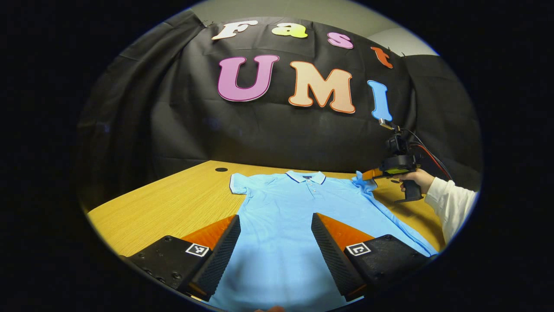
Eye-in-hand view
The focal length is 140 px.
I need to know which of the spot at (345, 66) and the spot at (296, 252) is farther from the camera.

the spot at (345, 66)

Report the depth value at the spot at (325, 160).

~64.3cm

Depth reading at the spot at (329, 222)?

~11.7cm

How far apart are the spot at (325, 160) and the spot at (233, 118) in real space, point to point?

~49.8cm

Distance from camera to the spot at (233, 118): does it exceed 39cm? True or false?

true

